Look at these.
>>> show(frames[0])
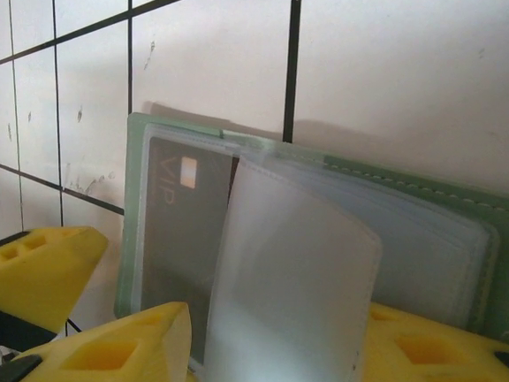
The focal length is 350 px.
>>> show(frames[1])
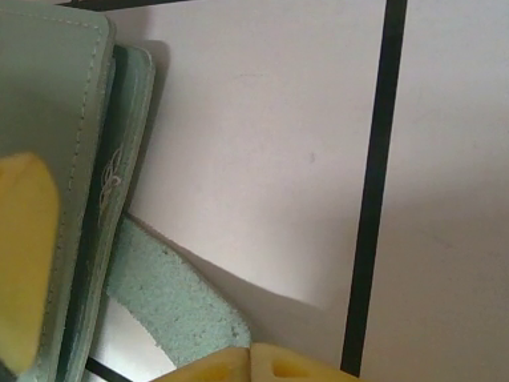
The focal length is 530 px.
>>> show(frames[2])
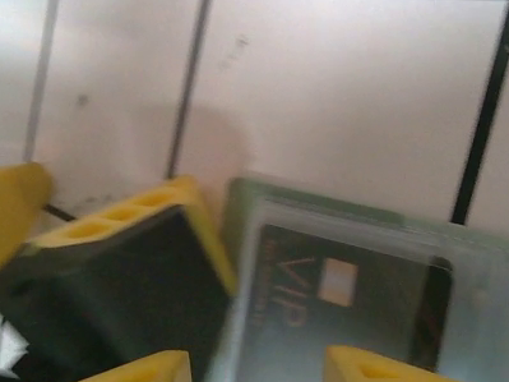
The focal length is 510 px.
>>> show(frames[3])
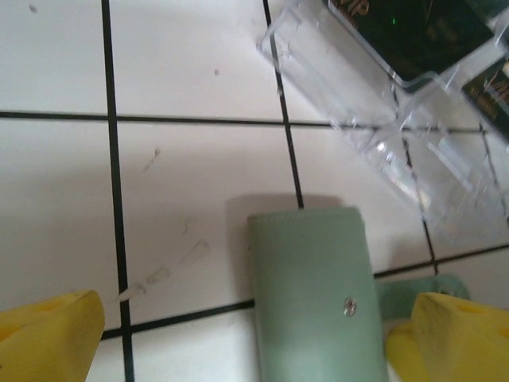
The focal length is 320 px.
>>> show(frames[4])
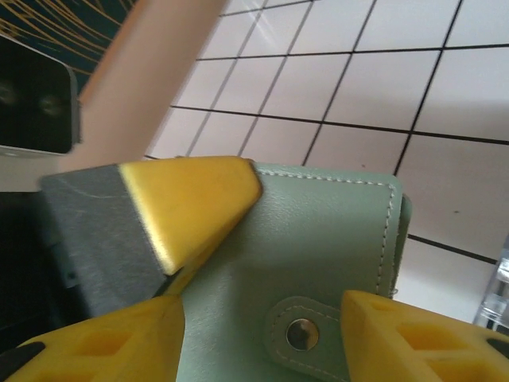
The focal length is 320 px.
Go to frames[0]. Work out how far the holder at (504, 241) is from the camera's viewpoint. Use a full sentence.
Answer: From the lens, the holder at (504, 241) is about 73 mm away.
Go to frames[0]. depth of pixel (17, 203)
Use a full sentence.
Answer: The camera sees pixel (17, 203) at a depth of 329 mm.
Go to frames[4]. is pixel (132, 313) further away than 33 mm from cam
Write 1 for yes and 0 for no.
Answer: 1
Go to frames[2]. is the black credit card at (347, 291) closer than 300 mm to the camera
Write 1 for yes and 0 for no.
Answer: 1
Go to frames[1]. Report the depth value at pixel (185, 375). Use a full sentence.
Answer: The distance between the camera and pixel (185, 375) comes out to 78 mm.
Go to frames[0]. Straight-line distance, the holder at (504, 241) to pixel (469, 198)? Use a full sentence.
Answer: The vector from the holder at (504, 241) to pixel (469, 198) has a length of 11 mm.
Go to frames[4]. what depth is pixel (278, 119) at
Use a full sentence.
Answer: The distance from the camera to pixel (278, 119) is 408 mm.
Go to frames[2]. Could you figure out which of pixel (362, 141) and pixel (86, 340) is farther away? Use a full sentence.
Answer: Of the pair pixel (362, 141) and pixel (86, 340), the one farther out is pixel (362, 141).
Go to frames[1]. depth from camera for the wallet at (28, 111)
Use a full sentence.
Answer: Seen from the camera, the wallet at (28, 111) lies at a depth of 133 mm.
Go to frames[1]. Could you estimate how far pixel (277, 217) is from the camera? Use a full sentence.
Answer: Pixel (277, 217) has a depth from the camera of 107 mm.
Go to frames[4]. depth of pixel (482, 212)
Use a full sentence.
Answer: Pixel (482, 212) sits 249 mm from the camera.
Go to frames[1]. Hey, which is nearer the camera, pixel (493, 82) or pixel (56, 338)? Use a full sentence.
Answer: Of pixel (493, 82) and pixel (56, 338), the lower depth value goes to pixel (493, 82).
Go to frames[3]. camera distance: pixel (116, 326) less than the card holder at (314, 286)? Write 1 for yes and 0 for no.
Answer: 1
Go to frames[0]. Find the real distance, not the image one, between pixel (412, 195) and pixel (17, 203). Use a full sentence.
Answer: Taking depth into account, pixel (412, 195) and pixel (17, 203) are 360 mm apart.
